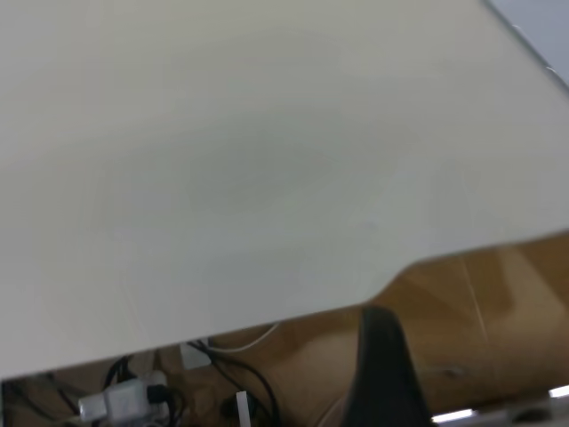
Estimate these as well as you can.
Input: Checking: how far is pixel (292, 393) from pixel (458, 298) (mm)? Just the number.
Output: 429
Input: How far into the scene is the bag @ (542, 22), counting from the camera (mm)? Just the number.
Output: 500
Input: how far away is pixel (331, 111) from the camera in this shot
(Unit: mm) Just the number.
Output: 481
Input: So how far away from us is the plug @ (134, 400) in this picture (mm)? Just the number.
Output: 995
